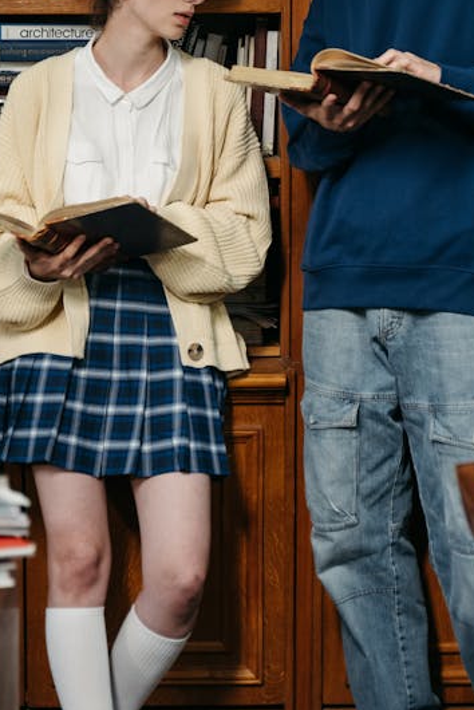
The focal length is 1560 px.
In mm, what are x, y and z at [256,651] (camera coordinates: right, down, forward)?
(34, 538, 2900)

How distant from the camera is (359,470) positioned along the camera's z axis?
2.68 m

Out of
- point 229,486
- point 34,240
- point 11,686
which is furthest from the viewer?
point 229,486

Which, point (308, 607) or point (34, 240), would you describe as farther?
point (308, 607)

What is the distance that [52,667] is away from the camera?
2.61 metres

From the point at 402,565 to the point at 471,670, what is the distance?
0.22 m

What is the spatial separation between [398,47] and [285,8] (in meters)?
0.37

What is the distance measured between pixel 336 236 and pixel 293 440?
437mm

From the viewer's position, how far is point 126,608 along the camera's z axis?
2.86 m

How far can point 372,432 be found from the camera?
2663mm

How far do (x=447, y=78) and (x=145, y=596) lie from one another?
98 cm

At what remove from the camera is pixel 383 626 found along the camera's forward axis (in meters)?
2.72

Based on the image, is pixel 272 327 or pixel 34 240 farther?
pixel 272 327

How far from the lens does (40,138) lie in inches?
106

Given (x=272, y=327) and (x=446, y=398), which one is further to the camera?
(x=272, y=327)

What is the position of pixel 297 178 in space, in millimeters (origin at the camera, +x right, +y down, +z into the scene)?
(114, -327, 2889)

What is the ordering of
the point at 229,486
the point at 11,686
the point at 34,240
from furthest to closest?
the point at 229,486
the point at 34,240
the point at 11,686

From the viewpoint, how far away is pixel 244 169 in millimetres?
2770

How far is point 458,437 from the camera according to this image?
2548mm

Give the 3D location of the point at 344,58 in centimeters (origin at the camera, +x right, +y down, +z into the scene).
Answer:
(16, -43, 225)

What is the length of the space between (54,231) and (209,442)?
1.57 feet

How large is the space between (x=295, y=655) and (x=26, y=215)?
944mm

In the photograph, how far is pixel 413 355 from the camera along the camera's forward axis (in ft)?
8.45
